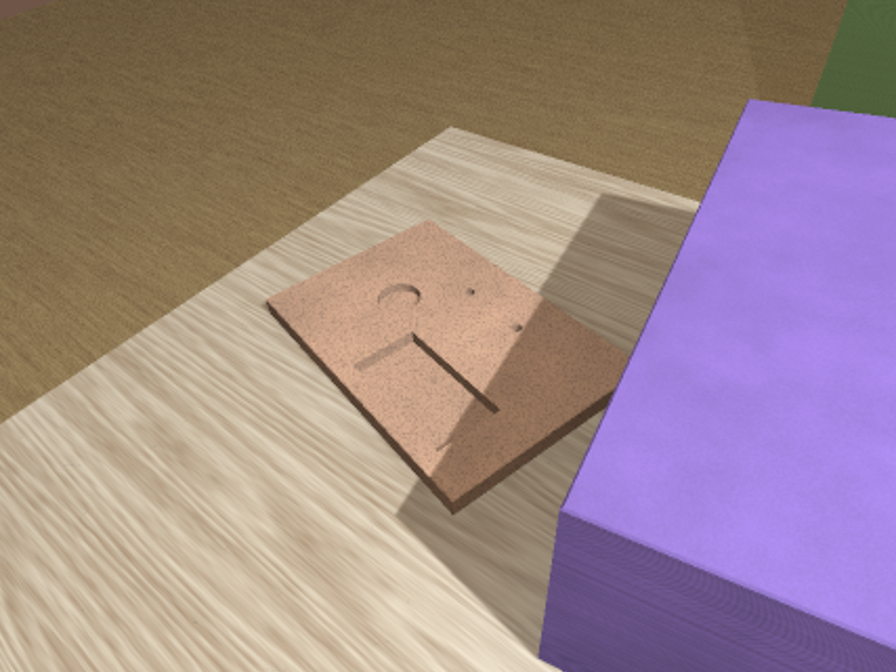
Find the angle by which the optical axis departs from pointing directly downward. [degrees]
Roughly 46 deg.

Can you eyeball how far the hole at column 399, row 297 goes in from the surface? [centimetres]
Roughly 0.5 cm.

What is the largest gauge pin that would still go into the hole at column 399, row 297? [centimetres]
Roughly 2.5 cm.

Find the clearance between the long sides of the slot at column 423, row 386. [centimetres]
Roughly 3.8 cm.

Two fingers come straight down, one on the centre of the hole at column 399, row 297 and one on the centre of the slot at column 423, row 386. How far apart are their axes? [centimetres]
Roughly 6.9 cm.

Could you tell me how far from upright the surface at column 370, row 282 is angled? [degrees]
Roughly 89 deg.

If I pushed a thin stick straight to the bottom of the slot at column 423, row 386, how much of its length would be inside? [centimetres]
Roughly 0.7 cm.

